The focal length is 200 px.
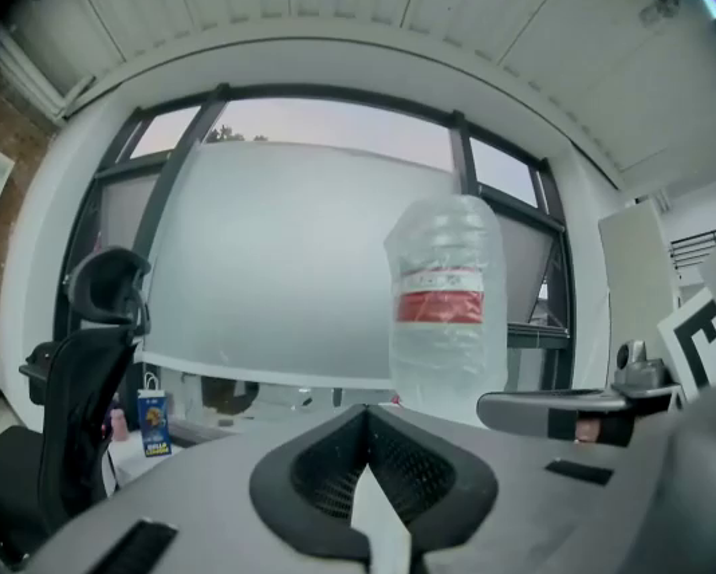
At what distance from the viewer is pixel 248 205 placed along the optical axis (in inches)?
35.76

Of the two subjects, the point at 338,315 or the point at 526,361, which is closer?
the point at 338,315

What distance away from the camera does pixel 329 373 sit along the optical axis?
838mm

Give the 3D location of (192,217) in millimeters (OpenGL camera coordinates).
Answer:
(-849, 372, -871)

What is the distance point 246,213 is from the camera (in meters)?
0.901

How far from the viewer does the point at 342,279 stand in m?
0.903

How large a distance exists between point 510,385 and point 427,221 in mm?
1511

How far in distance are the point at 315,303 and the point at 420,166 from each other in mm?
942

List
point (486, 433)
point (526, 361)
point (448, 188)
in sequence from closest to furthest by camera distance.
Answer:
point (486, 433), point (448, 188), point (526, 361)

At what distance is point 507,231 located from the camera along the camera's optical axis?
3.585ft

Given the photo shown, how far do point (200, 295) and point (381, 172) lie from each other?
3.568ft

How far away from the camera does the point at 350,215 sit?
950 millimetres

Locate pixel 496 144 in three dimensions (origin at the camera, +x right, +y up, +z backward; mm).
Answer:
(1046, 1130, -1221)

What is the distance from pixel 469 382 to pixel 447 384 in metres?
0.040

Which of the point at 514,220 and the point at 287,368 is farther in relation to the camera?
the point at 514,220

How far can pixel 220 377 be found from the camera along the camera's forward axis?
778mm

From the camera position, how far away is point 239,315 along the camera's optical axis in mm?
833

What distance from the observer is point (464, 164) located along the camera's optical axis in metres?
1.023

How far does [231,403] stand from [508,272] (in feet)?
5.593

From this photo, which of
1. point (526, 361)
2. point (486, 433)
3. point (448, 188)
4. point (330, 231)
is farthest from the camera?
point (526, 361)

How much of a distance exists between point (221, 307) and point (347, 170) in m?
0.904

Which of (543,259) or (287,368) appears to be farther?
(543,259)

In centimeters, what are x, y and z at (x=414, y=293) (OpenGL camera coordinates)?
(10.6, -1.0, -37.0)
